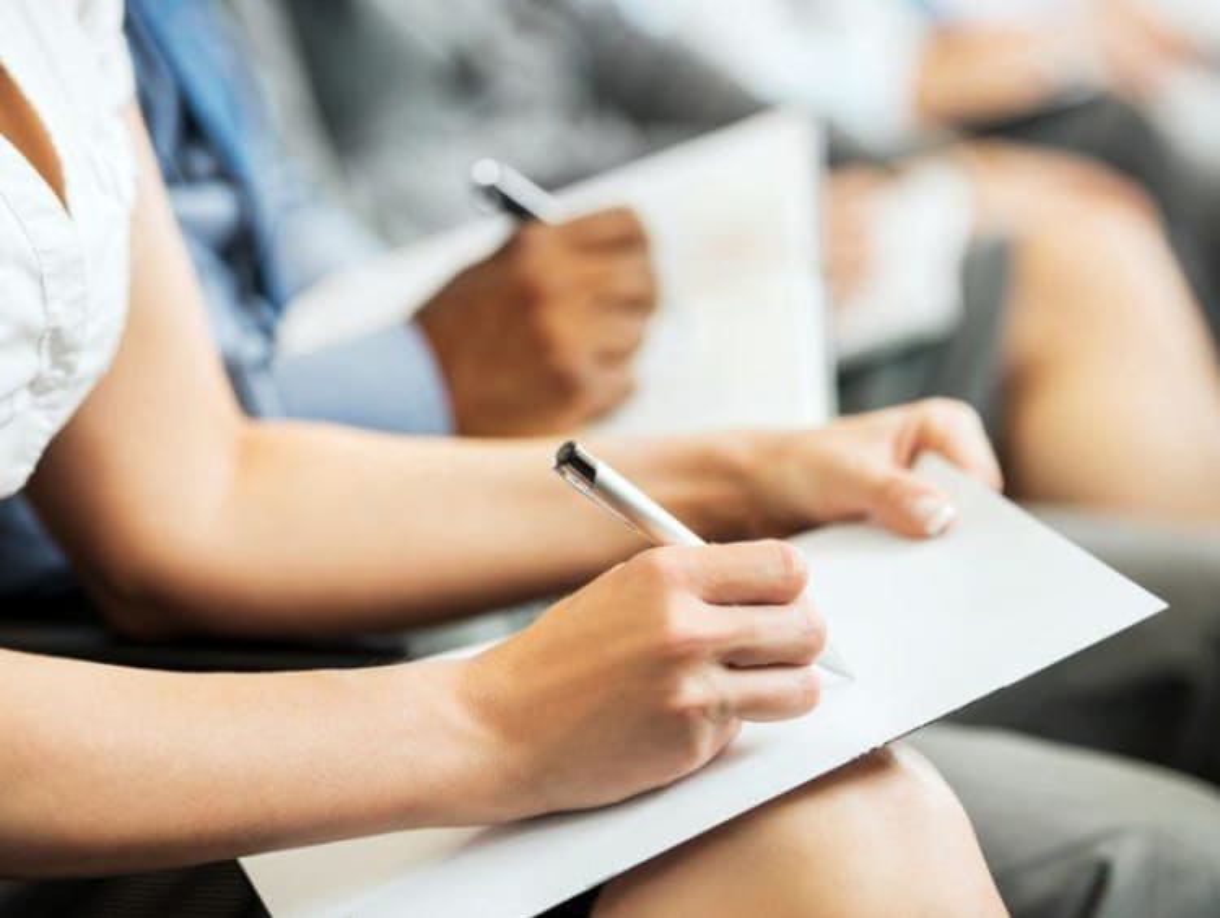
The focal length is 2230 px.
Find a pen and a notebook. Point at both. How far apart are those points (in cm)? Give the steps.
Pen: at (640, 513), depth: about 81.0 cm
Notebook: at (701, 271), depth: about 115.7 cm
Offset across the image: about 12.3 cm
Depth offset = 115.7 - 81.0 = 34.7 cm
Distance = sqrt(offset across the image^2 + depth offset^2) = sqrt(12.3^2 + 34.7^2) = 36.8 cm
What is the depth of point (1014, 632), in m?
0.822
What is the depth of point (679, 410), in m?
1.094
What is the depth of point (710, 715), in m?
0.773
